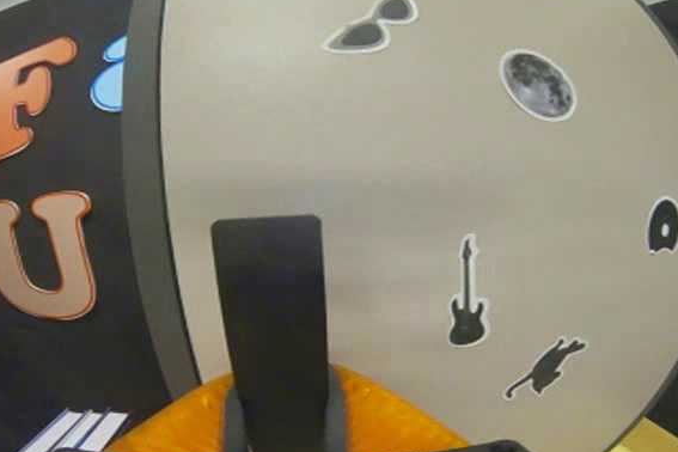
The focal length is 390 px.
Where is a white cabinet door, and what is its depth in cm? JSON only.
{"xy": [420, 191], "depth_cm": 14.2}
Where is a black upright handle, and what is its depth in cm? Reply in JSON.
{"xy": [268, 299], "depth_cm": 10.7}
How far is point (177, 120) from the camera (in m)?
0.135
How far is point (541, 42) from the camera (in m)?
0.130
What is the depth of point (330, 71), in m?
0.133
